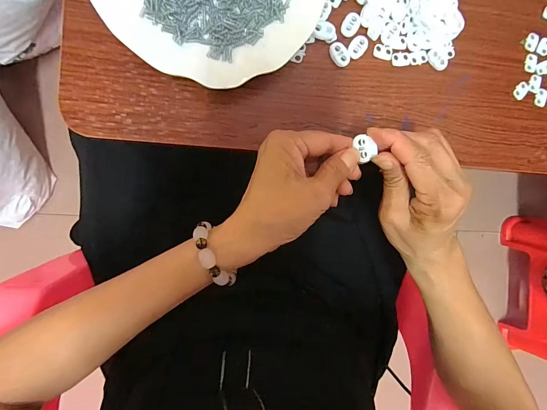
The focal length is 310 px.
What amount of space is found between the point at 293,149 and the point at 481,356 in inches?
10.63

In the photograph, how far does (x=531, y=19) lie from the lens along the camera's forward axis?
1.001ft

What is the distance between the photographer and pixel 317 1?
0.258 meters

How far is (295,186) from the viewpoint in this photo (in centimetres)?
21.6

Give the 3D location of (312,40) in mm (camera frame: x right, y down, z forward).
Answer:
(37, -151, 278)

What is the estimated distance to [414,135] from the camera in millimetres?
233

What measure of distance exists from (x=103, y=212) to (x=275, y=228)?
0.850 feet

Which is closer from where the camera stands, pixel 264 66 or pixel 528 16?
pixel 264 66

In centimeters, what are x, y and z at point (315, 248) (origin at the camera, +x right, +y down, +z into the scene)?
(5.6, 5.6, 40.3)

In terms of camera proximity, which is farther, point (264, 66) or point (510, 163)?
point (510, 163)

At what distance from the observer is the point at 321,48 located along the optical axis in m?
0.280

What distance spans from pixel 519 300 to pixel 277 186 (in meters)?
1.036

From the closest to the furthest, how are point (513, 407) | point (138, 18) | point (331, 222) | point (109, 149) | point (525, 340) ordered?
1. point (138, 18)
2. point (513, 407)
3. point (109, 149)
4. point (331, 222)
5. point (525, 340)

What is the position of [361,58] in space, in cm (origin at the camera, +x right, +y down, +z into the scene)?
(8.4, -13.9, 28.4)

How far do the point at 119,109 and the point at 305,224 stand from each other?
0.186m

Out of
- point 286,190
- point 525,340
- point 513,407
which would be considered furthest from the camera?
point 525,340

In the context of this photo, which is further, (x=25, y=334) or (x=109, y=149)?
(x=109, y=149)

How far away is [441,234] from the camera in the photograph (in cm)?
23.7

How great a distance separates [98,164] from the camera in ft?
1.224

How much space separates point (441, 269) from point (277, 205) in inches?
6.68

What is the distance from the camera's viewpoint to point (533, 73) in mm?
304

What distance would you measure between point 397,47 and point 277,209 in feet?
0.682

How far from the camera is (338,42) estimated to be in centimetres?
27.7
